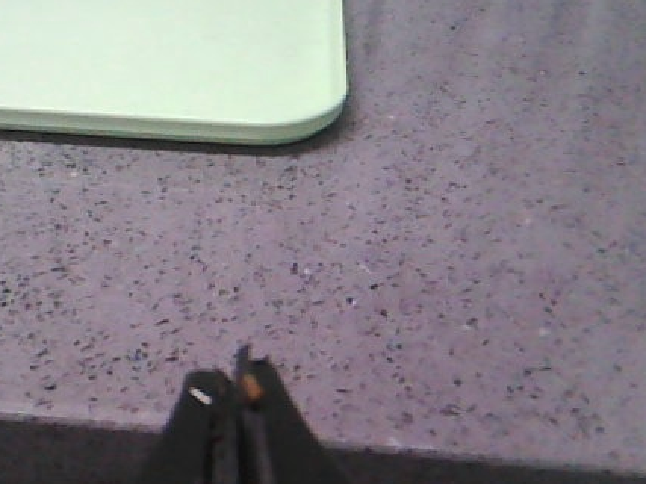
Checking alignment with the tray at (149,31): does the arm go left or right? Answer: Going by the photo, left.
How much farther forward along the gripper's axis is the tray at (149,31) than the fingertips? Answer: Approximately 10.8 inches.
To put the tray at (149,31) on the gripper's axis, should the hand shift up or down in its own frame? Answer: Shift up.
